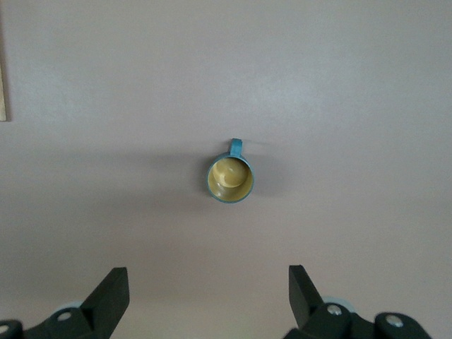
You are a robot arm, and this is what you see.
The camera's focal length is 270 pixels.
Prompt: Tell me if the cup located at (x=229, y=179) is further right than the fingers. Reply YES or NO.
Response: YES

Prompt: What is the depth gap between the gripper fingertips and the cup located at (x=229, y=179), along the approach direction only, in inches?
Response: 15.3

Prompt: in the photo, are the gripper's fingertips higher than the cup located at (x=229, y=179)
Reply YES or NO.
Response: NO

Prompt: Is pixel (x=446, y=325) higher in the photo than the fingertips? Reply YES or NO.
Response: NO

